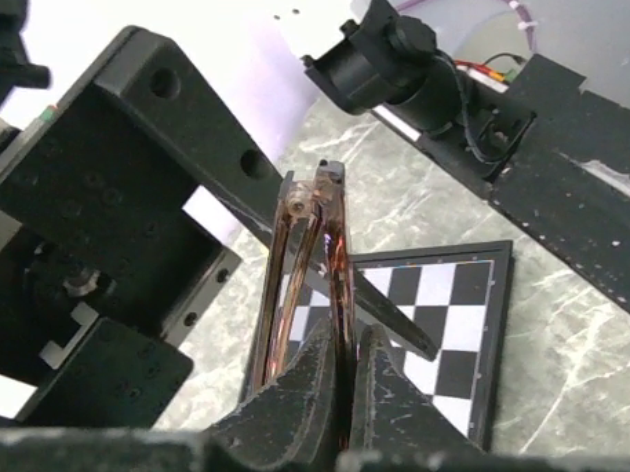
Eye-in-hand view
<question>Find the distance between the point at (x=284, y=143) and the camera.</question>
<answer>~80 cm</answer>
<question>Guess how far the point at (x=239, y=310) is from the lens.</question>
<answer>~74 cm</answer>
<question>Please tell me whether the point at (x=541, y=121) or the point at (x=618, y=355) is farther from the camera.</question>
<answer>The point at (x=541, y=121)</answer>
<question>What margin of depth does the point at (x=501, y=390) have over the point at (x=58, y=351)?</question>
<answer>~23 cm</answer>
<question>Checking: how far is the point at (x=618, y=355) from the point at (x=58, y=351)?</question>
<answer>~33 cm</answer>
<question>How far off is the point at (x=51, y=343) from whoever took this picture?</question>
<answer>~20 cm</answer>
